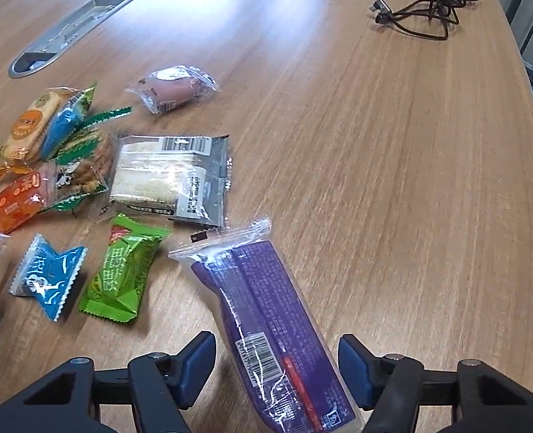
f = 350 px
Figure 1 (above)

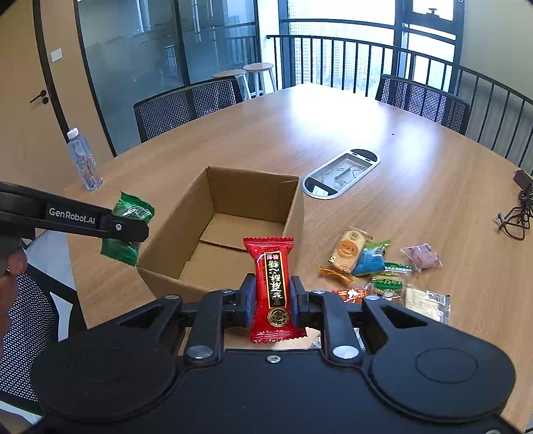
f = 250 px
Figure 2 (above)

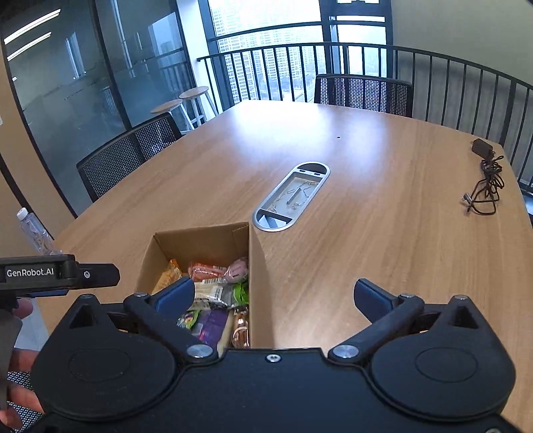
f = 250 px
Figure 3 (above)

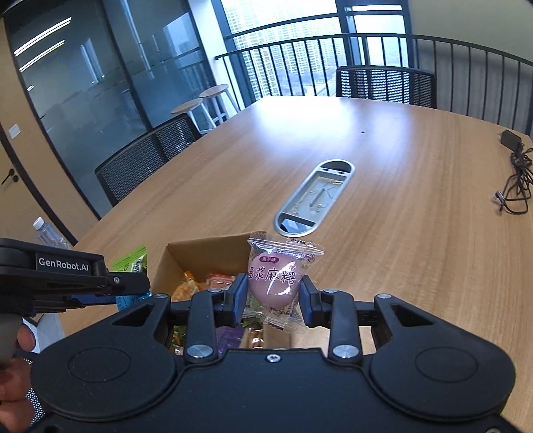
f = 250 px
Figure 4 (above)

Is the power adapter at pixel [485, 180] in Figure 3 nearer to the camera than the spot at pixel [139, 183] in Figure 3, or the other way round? the power adapter at pixel [485, 180] in Figure 3
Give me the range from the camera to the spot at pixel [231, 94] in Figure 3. 2180 mm
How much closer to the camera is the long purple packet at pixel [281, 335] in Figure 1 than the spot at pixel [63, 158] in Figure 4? 1192 mm
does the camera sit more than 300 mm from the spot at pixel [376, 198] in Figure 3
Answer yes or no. yes
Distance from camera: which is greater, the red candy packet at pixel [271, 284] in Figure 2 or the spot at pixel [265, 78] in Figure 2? the spot at pixel [265, 78] in Figure 2
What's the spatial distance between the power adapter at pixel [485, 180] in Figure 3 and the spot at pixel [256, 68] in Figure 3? 1947 mm
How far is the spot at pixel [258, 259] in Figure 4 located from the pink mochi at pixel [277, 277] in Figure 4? 16 mm
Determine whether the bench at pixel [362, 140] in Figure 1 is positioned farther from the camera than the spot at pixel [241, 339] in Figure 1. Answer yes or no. yes
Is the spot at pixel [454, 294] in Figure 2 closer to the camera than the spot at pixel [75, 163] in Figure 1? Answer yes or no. no
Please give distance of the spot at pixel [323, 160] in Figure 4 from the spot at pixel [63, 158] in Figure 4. 1915 mm
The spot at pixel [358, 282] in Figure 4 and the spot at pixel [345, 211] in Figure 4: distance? 153 mm
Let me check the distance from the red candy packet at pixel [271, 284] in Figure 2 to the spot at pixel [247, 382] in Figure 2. 87 mm
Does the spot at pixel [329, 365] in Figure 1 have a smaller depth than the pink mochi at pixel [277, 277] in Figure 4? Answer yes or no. no
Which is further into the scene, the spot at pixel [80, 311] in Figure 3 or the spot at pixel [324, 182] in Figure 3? the spot at pixel [324, 182] in Figure 3
